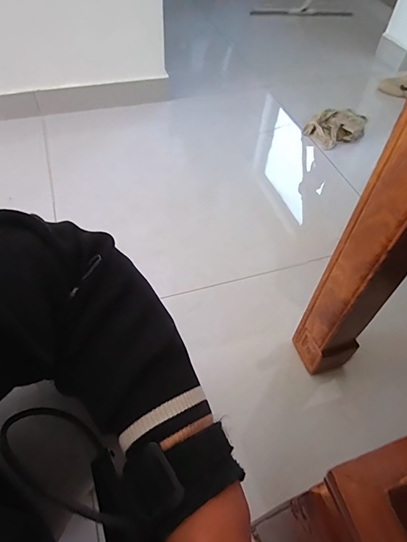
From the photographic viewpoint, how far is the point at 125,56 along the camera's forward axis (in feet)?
3.772

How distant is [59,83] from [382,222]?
110.4cm

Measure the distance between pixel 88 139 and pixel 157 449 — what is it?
135.0 centimetres

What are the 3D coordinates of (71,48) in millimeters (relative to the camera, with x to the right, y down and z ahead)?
(-367, -620, 1039)

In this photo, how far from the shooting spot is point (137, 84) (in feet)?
4.137

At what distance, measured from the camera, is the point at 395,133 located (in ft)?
1.256

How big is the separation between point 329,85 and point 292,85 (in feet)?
0.655

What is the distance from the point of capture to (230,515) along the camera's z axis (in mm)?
209

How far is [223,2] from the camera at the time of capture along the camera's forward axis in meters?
2.194

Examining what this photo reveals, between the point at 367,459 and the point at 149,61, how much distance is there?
1.269 m

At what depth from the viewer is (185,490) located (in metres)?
0.203

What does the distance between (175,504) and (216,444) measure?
0.041m

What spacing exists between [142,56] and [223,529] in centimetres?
128.3

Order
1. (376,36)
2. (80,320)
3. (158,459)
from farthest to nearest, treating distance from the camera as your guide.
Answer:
(376,36) > (80,320) > (158,459)

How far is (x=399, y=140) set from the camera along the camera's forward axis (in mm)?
379

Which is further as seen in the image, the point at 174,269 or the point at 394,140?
the point at 174,269

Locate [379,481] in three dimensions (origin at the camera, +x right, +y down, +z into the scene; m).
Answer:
(0.099, 0.118, 0.210)

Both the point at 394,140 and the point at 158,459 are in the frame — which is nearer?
the point at 158,459

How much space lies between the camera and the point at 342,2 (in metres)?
1.856

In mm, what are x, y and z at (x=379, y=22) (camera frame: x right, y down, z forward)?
(883, -1249, 1877)

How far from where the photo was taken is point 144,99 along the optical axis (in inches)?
51.44

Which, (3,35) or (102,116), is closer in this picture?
(3,35)

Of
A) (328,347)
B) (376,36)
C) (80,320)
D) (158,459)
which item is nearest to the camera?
(158,459)
